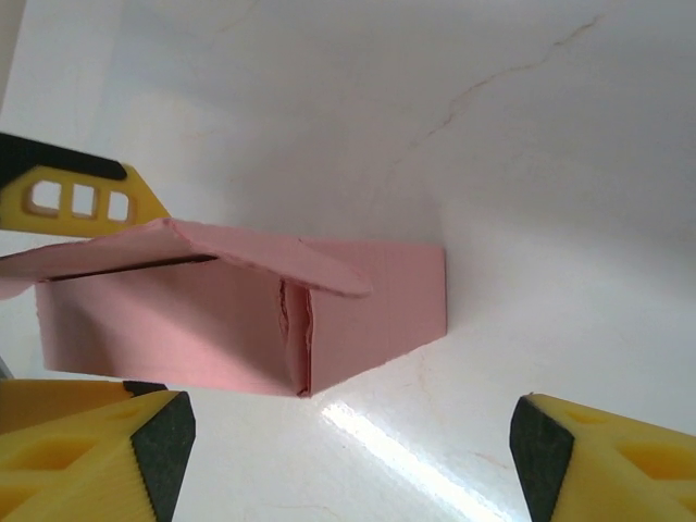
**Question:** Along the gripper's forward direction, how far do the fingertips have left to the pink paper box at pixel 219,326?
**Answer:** Roughly 3.5 centimeters ahead of the tips.

